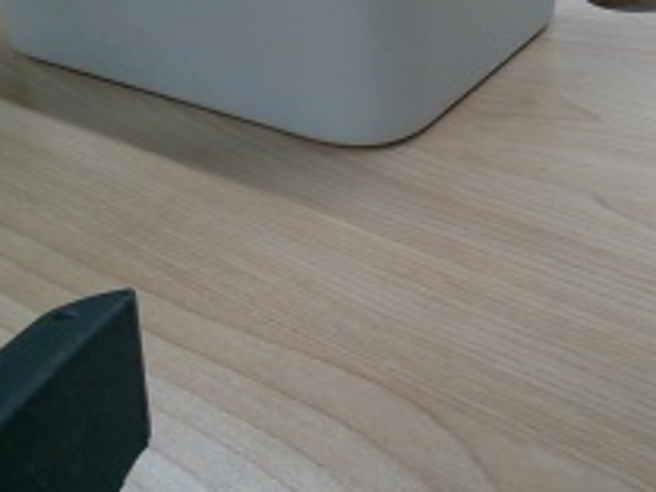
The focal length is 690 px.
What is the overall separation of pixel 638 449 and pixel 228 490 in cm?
8.9

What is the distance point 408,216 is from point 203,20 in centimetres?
10.6

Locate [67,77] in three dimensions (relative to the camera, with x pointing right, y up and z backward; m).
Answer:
(-0.120, 0.078, -0.330)

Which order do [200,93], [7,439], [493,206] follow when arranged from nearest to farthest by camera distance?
[7,439] < [493,206] < [200,93]

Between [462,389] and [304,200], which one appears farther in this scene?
[304,200]

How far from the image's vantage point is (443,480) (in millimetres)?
141

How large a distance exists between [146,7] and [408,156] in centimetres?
11.5

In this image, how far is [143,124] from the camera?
0.284 meters

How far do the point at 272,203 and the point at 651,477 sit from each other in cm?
14.2

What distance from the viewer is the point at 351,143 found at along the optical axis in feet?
0.813

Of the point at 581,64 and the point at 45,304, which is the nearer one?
the point at 45,304

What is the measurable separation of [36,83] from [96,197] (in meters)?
0.114

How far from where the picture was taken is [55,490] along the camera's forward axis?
2.91 inches

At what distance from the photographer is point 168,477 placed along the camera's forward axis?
5.88 inches

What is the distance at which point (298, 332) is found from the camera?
0.181m

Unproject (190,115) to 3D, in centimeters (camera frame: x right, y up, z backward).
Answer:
(-5.5, 5.3, -28.7)

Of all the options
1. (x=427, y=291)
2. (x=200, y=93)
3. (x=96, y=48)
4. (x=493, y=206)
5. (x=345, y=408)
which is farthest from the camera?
(x=96, y=48)

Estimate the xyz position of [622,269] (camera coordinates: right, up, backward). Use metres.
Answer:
(0.083, -0.007, -0.187)

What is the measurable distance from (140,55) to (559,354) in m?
0.208

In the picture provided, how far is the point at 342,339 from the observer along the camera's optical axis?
177mm

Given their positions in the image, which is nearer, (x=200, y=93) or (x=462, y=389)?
(x=462, y=389)

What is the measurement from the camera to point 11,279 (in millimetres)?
212

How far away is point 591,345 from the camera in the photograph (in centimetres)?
16.6
